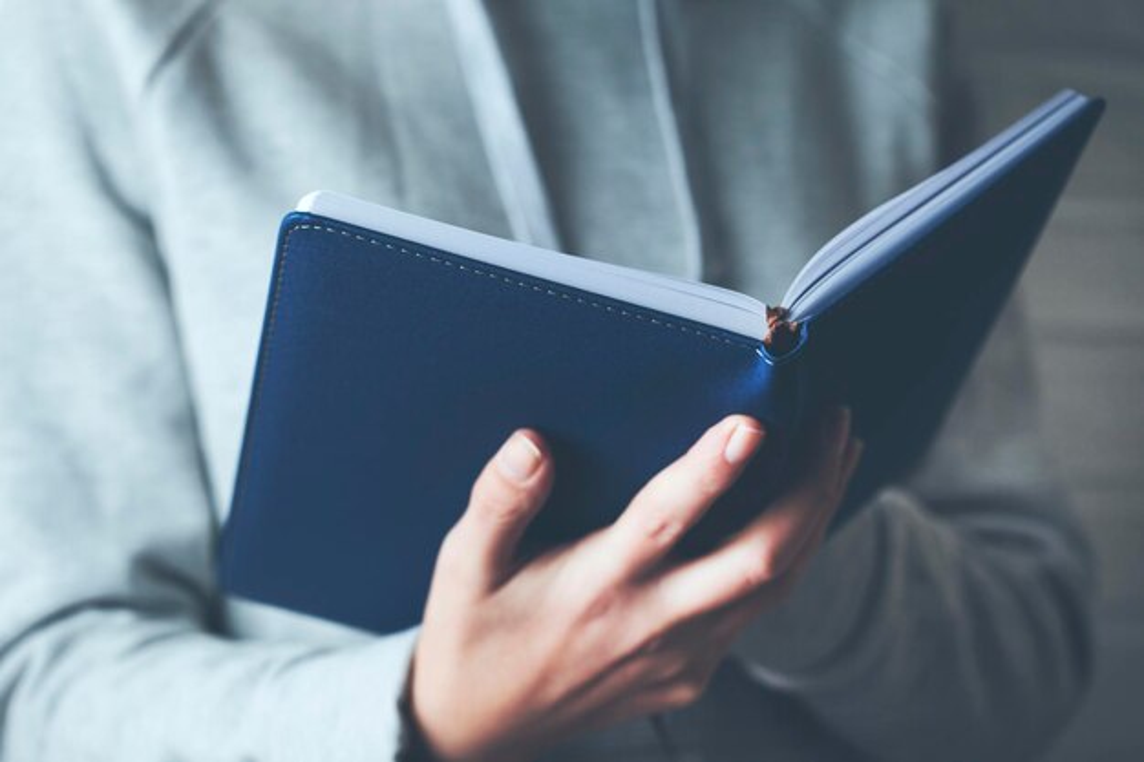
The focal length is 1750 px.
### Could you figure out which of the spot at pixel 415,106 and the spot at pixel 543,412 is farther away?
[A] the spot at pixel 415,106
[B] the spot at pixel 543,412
[A]

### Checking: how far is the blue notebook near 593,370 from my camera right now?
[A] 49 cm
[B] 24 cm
[A]

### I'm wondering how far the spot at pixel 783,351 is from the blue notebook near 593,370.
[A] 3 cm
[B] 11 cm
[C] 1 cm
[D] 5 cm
[D]

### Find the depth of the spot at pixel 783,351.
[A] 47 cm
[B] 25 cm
[A]

